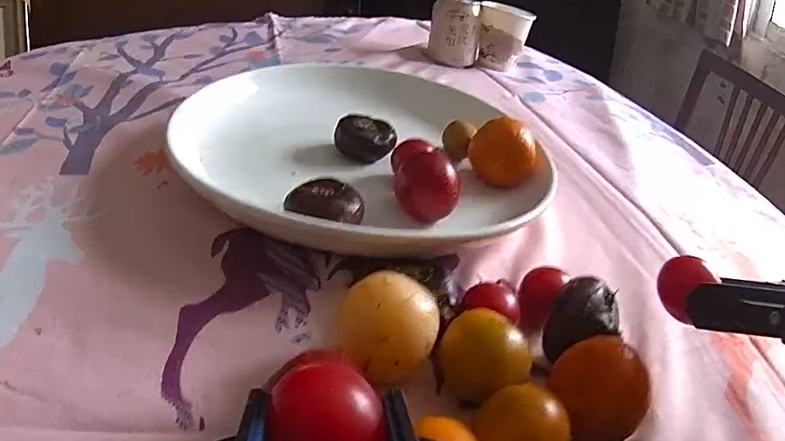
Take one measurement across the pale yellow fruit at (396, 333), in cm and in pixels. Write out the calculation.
Real size ~ 4.1 cm
Endpoints: (350, 287), (425, 361)
Apparent size = sqrt((425 - 350)**2 + (361 - 287)**2) = 105 px
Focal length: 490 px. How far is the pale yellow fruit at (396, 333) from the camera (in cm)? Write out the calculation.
Distance from the camera = focal length * real size / apparent size = 490 * 4.1 / 105 = 19.1 cm
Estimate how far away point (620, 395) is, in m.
0.15
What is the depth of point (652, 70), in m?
1.29
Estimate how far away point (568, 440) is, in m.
0.15
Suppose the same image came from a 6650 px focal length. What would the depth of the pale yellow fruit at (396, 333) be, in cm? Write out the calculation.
Distance from the camera = focal length * real size / apparent size = 6650 * 4.1 / 105 = 259.7 cm
